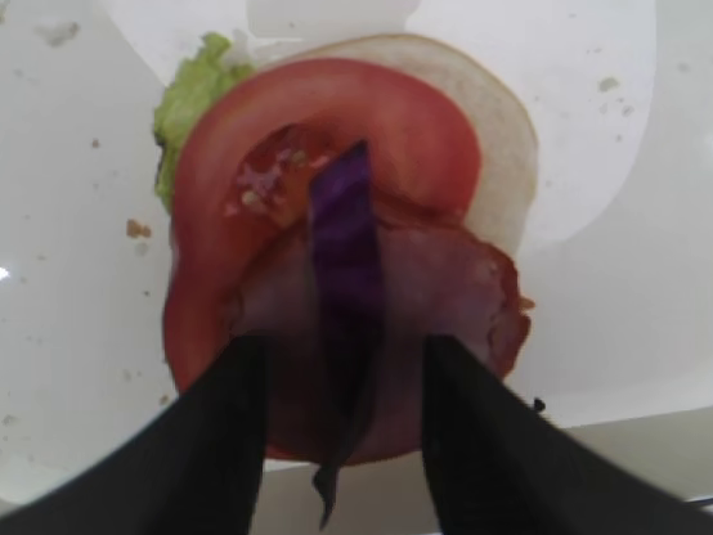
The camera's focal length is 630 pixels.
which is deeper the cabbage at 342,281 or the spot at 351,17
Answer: The spot at 351,17
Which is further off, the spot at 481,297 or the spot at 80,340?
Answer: The spot at 80,340
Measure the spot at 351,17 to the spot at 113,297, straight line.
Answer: 9.5 centimeters
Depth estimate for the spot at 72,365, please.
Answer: 17.5 centimeters
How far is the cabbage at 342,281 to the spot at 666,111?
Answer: 9.1 centimeters
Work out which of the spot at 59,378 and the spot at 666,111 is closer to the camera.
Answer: The spot at 666,111
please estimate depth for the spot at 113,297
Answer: 16.8 centimeters
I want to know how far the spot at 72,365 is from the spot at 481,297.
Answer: 11.5 centimeters
